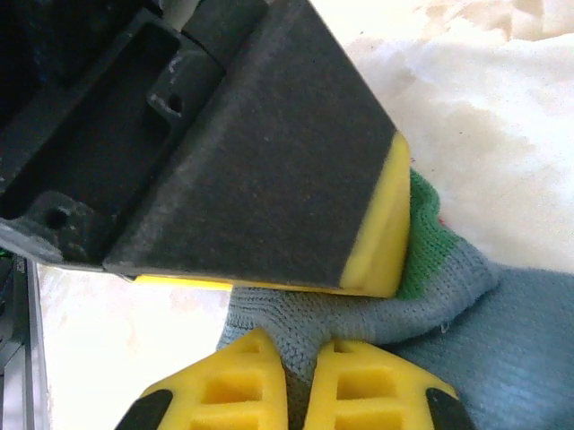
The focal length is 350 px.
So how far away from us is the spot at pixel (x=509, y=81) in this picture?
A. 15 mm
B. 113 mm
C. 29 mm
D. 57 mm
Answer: B
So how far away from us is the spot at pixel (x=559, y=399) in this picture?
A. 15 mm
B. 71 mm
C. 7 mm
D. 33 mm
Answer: B
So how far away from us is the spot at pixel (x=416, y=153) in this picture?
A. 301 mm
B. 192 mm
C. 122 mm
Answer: C
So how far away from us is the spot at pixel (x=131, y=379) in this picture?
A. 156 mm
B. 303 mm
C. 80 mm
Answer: A
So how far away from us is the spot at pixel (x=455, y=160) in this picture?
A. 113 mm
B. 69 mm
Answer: A
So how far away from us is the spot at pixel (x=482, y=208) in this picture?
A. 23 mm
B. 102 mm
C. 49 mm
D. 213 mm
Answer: B
